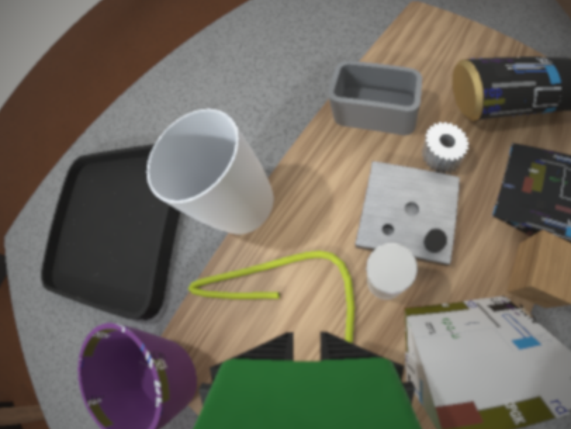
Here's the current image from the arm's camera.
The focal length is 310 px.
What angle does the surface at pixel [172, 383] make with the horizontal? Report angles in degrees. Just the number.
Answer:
81
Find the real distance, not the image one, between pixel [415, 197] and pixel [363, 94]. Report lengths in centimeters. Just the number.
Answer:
11.0
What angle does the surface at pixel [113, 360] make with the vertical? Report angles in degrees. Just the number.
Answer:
11
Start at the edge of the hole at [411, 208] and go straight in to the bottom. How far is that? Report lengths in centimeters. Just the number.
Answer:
0.6
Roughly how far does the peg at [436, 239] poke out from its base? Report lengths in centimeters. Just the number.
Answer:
0.8
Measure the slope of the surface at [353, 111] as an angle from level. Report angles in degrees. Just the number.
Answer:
90
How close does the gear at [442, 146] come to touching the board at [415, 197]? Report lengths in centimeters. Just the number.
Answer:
0.5
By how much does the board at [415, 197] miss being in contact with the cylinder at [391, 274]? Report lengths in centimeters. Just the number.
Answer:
0.4
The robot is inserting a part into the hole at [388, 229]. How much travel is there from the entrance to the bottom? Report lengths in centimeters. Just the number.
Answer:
1.0
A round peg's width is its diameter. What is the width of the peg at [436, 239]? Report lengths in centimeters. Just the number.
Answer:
1.6
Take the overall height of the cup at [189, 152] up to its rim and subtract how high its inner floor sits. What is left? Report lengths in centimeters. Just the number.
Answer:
7.8
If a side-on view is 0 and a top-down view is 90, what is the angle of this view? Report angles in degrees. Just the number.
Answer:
65
